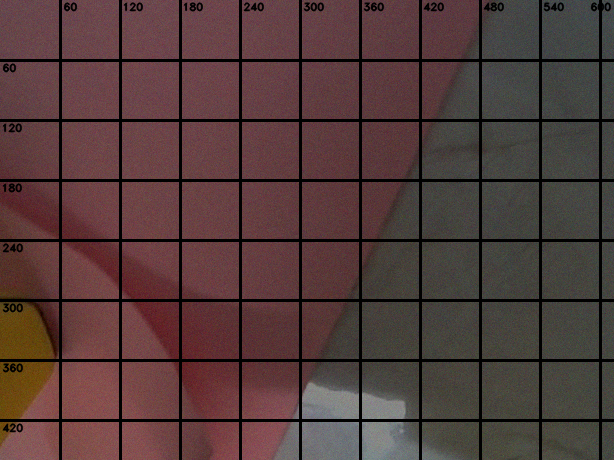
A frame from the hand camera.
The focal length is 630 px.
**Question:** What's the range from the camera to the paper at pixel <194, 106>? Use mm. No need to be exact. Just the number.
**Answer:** 105

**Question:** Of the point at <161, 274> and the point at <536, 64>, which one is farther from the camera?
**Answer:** point at <161, 274>

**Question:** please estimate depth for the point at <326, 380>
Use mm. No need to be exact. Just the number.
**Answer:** 108

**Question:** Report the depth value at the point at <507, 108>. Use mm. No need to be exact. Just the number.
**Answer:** 88

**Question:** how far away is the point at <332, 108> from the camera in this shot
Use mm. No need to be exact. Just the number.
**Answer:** 97

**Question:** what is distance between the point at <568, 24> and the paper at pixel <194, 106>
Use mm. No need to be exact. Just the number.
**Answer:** 55

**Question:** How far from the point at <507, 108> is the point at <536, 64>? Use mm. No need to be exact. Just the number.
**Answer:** 6

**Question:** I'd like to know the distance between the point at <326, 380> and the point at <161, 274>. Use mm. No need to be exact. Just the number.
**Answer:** 36

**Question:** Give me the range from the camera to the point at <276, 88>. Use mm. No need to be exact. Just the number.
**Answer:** 99

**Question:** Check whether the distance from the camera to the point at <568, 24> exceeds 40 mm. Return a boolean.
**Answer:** true

